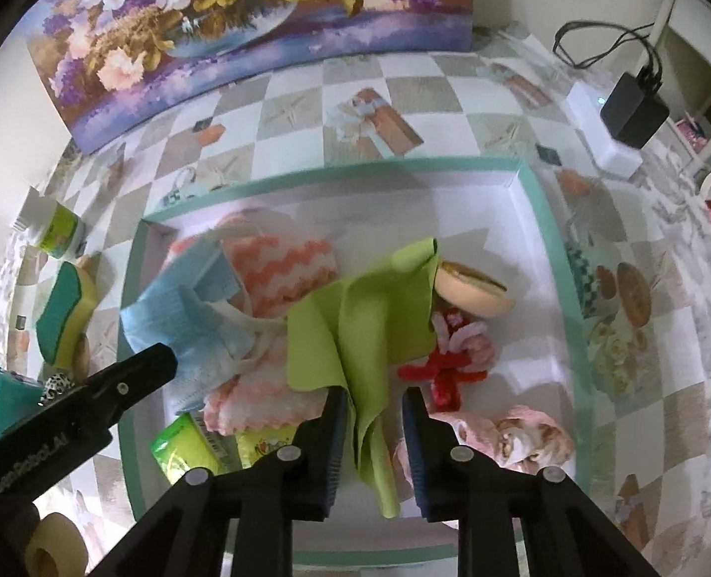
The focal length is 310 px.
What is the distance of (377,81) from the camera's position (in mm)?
253

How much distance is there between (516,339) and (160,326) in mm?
199

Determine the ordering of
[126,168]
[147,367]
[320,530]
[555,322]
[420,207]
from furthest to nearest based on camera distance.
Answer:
[126,168] > [420,207] > [555,322] > [320,530] > [147,367]

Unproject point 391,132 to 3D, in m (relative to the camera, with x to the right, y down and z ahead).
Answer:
(0.028, -0.128, 0.226)

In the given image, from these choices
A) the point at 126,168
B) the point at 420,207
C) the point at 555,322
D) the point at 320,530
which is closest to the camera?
the point at 320,530

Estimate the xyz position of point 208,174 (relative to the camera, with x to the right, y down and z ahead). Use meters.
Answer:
(-0.132, -0.104, 0.239)

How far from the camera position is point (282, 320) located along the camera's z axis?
0.154 m

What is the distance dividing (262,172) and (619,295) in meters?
0.295

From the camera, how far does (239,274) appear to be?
0.155 metres

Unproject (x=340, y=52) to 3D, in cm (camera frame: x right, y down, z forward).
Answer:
(-2.2, -27.8, 28.0)

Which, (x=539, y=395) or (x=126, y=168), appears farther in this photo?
(x=126, y=168)

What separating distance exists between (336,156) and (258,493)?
0.225 meters

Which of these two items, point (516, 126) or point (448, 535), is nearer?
point (448, 535)

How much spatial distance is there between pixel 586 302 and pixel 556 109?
213 millimetres

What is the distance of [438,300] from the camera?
5.90 inches

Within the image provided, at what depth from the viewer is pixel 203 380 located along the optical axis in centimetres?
14.3

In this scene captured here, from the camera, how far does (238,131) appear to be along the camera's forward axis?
253 millimetres

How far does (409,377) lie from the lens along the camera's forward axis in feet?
0.482

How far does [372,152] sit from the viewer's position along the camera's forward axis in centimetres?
22.1

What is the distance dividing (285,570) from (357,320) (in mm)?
123

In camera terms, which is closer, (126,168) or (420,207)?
(420,207)

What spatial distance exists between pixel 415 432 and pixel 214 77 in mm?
420

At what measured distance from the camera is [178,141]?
26.8 centimetres
